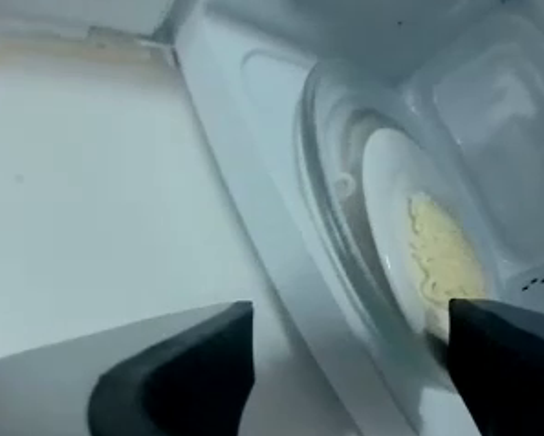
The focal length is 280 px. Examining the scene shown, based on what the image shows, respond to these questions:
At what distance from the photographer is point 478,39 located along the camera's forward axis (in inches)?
7.91

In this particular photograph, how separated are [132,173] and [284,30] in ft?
0.397

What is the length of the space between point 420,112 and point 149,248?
0.290m

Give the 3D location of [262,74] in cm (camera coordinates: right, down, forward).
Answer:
(-0.7, -7.1, 12.9)

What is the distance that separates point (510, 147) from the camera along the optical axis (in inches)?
8.48

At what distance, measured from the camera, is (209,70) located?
0.380 feet

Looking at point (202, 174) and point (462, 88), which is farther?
point (462, 88)

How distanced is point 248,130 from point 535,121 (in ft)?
0.963

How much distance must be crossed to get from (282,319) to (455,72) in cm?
29.9

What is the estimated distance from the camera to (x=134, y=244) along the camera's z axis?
0.108 m

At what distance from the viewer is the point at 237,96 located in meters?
0.111

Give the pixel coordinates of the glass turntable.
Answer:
[323,160]

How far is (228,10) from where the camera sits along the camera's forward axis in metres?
0.121

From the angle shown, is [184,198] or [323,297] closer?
[323,297]

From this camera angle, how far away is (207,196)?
0.134 m

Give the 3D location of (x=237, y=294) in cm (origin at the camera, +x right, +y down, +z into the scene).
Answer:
(-1.5, 3.3, 12.3)

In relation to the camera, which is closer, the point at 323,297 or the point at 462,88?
the point at 323,297

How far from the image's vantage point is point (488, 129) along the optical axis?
226 mm
